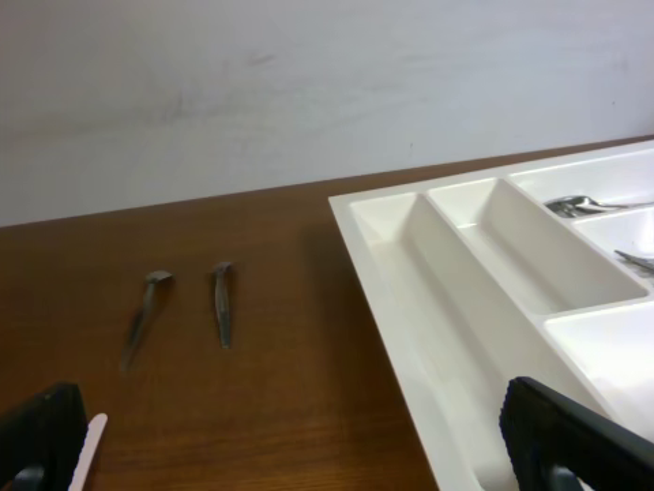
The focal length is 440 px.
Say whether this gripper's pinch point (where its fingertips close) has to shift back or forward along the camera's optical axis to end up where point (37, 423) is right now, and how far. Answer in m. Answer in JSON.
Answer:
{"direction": "back", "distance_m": 0.020}

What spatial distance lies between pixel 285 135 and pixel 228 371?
0.354 meters

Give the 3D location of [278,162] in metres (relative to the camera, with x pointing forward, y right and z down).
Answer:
(0.609, -0.068, -0.114)

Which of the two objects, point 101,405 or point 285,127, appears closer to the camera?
point 101,405

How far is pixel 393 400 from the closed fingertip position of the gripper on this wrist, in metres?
0.221

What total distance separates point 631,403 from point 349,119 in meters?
0.433

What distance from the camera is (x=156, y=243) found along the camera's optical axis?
0.526 meters

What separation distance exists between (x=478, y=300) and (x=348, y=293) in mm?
114

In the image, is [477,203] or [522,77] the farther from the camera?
[522,77]

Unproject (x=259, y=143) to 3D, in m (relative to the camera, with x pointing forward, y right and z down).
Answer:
(0.594, -0.092, -0.137)

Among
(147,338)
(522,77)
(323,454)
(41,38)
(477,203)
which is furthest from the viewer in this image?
(522,77)

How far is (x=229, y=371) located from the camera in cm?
33.4

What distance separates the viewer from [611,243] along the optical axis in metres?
0.384

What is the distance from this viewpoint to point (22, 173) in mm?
586

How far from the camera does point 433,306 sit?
0.373 meters

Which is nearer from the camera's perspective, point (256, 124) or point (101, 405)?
point (101, 405)

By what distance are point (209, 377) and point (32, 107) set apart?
1.500ft

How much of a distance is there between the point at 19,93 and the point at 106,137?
0.380 feet

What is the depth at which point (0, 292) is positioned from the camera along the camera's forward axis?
46.7 cm

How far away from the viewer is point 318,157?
61.0 cm

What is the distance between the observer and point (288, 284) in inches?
16.69

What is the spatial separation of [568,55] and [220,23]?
17.01 inches

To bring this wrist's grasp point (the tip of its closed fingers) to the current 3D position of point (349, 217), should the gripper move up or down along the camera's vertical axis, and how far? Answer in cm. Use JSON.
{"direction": "up", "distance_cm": 6.1}

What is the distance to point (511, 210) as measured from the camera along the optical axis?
0.437 metres

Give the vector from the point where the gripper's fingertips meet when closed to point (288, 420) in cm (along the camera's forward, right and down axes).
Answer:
(19.7, -1.9, 8.2)

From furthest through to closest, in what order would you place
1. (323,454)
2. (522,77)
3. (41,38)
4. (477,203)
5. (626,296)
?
(522,77) → (41,38) → (477,203) → (626,296) → (323,454)

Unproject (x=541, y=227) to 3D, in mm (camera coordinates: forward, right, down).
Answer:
(396, 186, -16)
